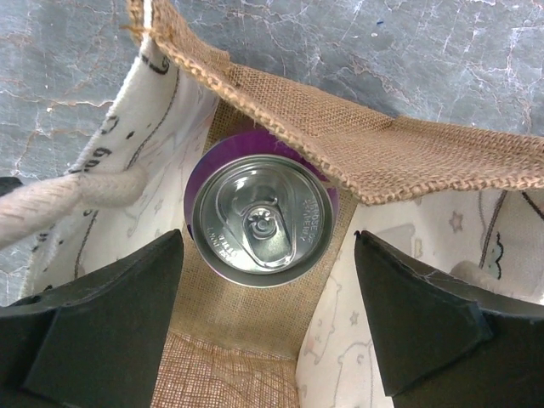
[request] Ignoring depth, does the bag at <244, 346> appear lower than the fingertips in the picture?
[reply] Yes.
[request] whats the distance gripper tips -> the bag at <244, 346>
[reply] 16.8 centimeters.
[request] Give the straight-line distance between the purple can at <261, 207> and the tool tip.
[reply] 3.1 centimeters.
